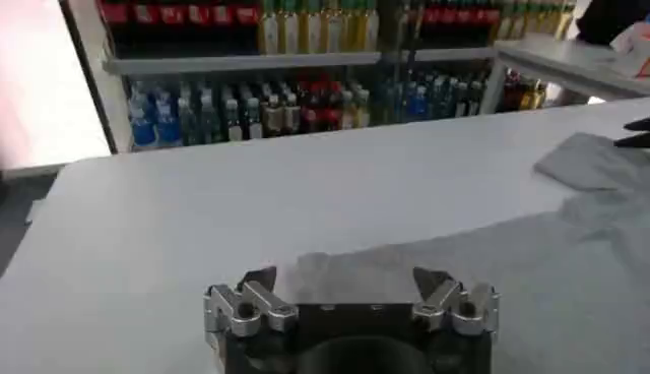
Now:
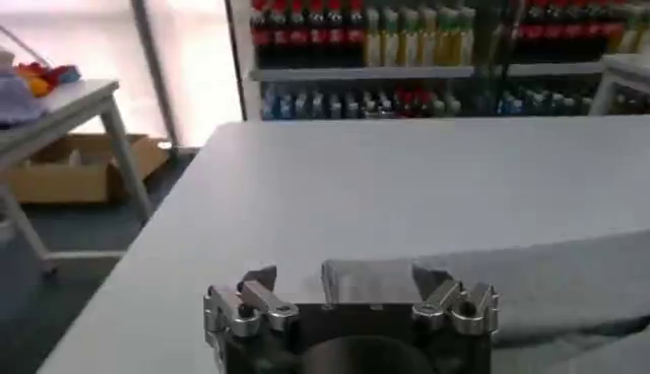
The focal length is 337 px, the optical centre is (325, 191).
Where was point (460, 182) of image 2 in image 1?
[494, 231]
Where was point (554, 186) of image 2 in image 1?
[595, 217]
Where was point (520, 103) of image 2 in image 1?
[424, 89]
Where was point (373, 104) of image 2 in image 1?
[276, 98]
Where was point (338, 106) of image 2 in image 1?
[234, 103]
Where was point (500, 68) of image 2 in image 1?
[406, 53]
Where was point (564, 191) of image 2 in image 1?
[613, 224]
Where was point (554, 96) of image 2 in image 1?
[450, 80]
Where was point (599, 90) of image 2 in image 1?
[492, 76]
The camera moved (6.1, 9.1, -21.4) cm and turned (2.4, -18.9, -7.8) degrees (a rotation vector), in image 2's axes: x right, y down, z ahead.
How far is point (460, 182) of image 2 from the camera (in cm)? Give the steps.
Match in image 1: (494, 231)
Lens distortion: small
With the camera's turn undone = (494, 231) rotated by (-2.4, 18.9, 7.8) degrees = (659, 296)
Parallax in x = 659 - 460 = 199 px
Pixels from centre = 659 - 325 = 334 px
Depth = (focal length × move right - pixels from centre × move ahead) / parallax = (337 × 6.1 - 334 × (-21.4)) / 199 = (2055.7 - (-7147.6)) / 199 = 9203.3 / 199 = 46.2 cm
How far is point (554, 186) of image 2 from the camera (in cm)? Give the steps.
Match in image 1: (595, 217)
Lens distortion: small
With the camera's turn undone = (595, 217) rotated by (-2.4, 18.9, 7.8) degrees = (848, 310)
Parallax in x = 848 - 554 = 294 px
Pixels from centre = 848 - 325 = 523 px
Depth = (focal length × move right - pixels from centre × move ahead) / parallax = (337 × 6.1 - 523 × (-21.4)) / 294 = (2055.7 - (-11192.2)) / 294 = 13247.9 / 294 = 45.1 cm
